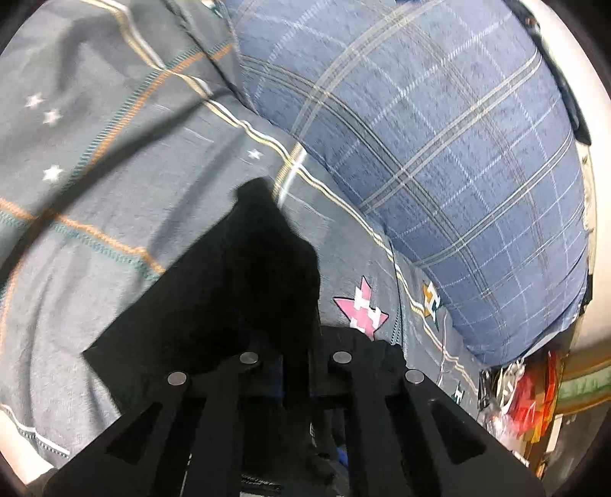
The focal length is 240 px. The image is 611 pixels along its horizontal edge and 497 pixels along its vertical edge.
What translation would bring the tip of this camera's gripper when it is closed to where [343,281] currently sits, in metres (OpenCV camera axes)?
(0.056, -0.001, 0.132)

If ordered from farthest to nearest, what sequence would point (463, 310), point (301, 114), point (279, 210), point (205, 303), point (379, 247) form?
1. point (463, 310)
2. point (379, 247)
3. point (301, 114)
4. point (279, 210)
5. point (205, 303)

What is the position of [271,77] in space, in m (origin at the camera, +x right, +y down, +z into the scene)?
(-0.031, -0.233, 0.252)

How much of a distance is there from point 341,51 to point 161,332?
347 mm

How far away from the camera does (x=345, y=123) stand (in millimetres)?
269

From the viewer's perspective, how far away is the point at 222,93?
25.4 cm

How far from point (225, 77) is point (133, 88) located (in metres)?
0.139

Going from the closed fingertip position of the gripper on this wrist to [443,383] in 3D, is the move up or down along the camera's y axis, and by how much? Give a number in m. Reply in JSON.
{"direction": "down", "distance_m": 0.211}

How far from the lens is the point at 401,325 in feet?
0.972

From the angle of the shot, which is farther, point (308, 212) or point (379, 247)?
point (379, 247)

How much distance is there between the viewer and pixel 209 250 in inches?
7.46

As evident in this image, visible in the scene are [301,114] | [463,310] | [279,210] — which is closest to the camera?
[279,210]

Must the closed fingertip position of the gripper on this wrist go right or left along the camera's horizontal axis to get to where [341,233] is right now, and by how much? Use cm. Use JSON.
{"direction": "right", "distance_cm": 6.0}

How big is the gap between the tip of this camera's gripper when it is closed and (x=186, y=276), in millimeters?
95

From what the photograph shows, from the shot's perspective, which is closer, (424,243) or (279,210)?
(279,210)

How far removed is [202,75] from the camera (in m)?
0.210

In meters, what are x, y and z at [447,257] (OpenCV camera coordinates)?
(0.266, 0.009, 0.346)

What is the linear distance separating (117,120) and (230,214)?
15.0 cm

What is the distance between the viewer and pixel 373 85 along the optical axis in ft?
0.744

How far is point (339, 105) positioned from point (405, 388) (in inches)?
11.94

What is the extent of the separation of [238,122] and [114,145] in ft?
0.519

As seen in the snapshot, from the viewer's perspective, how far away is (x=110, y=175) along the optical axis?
16.1cm

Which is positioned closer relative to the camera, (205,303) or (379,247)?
(205,303)

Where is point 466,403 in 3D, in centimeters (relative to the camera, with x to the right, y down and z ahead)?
(42.9, 37.8, 37.4)

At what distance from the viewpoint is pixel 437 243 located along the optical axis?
0.338 meters

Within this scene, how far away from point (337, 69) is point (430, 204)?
0.228 meters

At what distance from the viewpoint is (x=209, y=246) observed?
0.627 ft
